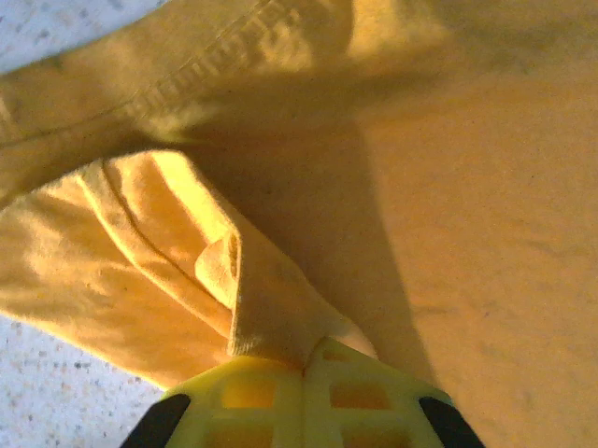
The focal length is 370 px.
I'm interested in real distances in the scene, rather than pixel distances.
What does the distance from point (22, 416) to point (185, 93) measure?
165mm

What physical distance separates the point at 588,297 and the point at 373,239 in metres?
0.178

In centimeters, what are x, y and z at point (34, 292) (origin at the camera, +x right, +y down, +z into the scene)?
(-10.0, 2.6, 13.6)

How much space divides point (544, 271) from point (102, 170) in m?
0.244

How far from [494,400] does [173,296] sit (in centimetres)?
24.6

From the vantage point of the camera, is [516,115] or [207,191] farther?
[516,115]

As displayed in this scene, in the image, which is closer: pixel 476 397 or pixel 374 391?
pixel 374 391

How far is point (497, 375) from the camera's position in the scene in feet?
0.824

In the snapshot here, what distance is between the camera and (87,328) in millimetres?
146

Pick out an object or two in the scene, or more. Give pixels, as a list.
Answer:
- cloth (271,309)

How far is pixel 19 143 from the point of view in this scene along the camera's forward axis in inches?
4.81

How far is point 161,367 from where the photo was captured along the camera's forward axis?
0.534ft

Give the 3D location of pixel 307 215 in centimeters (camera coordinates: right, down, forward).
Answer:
(0.4, -0.4, 16.4)

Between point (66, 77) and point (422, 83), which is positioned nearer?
point (66, 77)

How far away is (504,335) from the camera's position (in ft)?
0.773

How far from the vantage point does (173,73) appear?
0.413 ft

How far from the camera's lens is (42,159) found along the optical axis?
0.126m

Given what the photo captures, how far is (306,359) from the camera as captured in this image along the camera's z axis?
77mm
